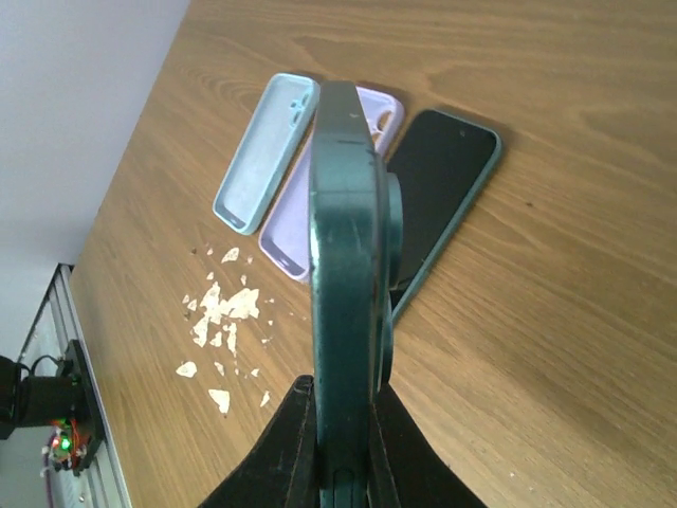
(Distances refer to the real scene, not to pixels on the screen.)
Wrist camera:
Please determine how far apart pixel (78, 373) and pixel (351, 246) are. A rough figure will do.
65 cm.

What's the extra depth of pixel (395, 65) beyond pixel (351, 246)? A rough figure will do.
27 cm.

I want the one farther from the camera, pixel (90, 301) or pixel (233, 114).
Pixel (90, 301).

